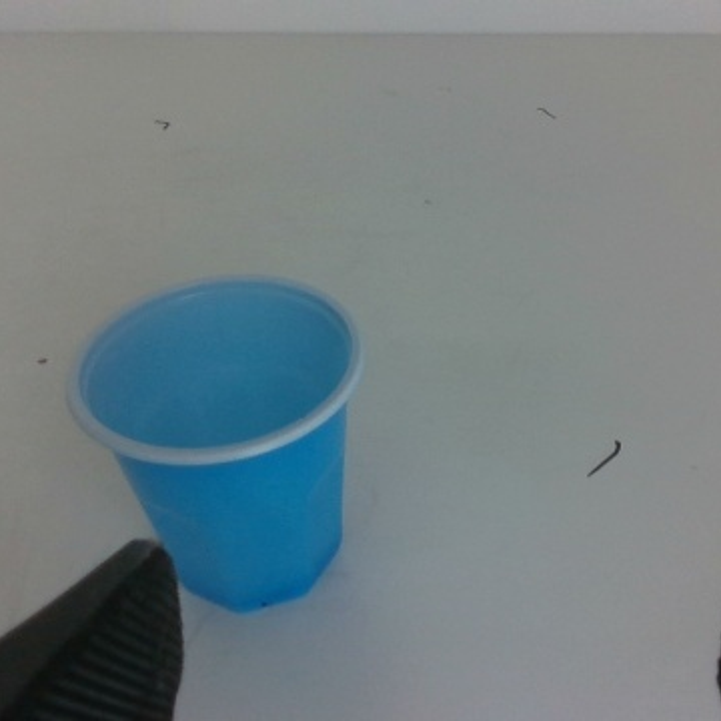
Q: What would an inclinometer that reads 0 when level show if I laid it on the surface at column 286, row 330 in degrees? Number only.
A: 74
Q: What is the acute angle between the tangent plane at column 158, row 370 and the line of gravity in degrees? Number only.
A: 8
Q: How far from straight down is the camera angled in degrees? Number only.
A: 50
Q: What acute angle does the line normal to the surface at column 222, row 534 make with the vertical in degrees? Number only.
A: 80
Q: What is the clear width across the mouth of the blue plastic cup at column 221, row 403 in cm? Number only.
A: 6.4
